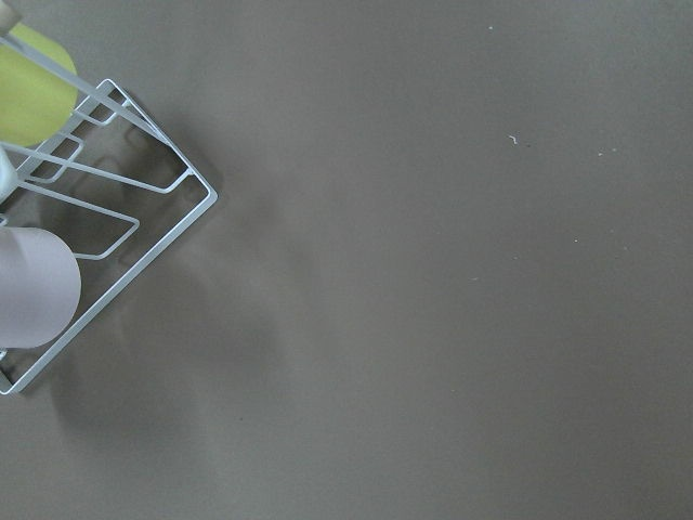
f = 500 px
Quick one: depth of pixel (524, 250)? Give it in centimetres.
35.9 cm
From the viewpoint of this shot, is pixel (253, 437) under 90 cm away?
yep
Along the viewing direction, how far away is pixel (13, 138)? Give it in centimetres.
31.3 cm
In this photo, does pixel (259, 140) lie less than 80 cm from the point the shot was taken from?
yep
